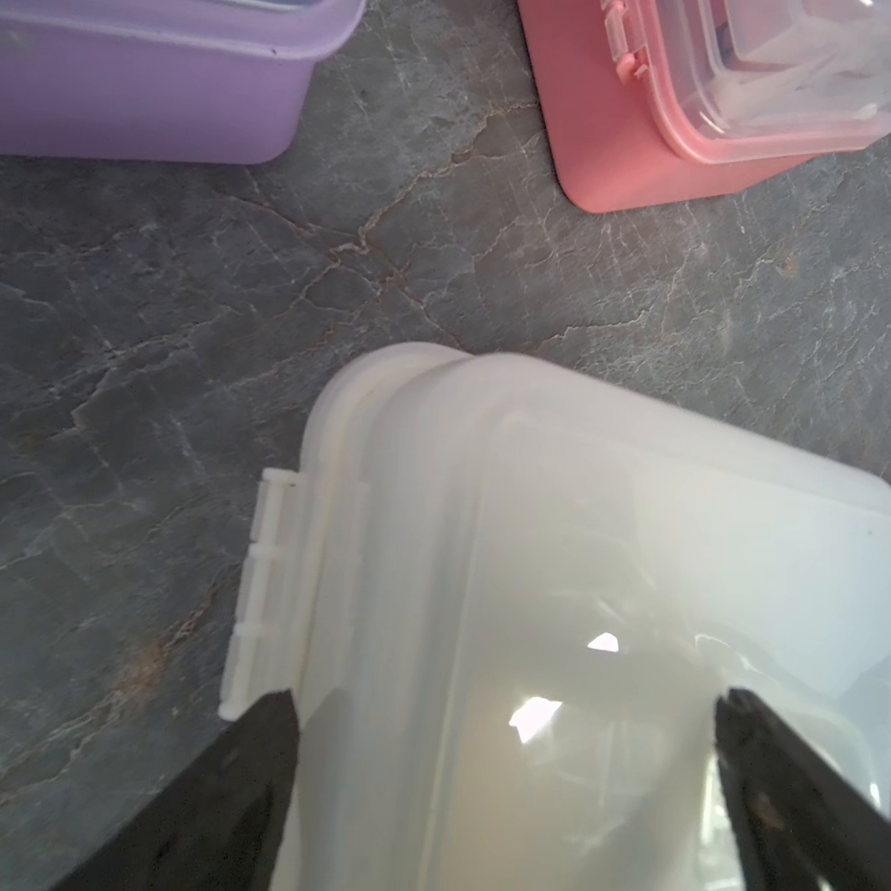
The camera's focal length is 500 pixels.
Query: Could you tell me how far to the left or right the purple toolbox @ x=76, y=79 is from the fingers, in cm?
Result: left by 9.5cm
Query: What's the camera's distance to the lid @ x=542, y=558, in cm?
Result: 8.6cm
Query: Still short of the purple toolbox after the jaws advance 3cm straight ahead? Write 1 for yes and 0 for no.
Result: 1
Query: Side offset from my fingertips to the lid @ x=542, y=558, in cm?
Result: right by 0.8cm
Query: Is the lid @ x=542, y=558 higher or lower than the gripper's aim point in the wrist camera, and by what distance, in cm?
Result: up by 3.2cm
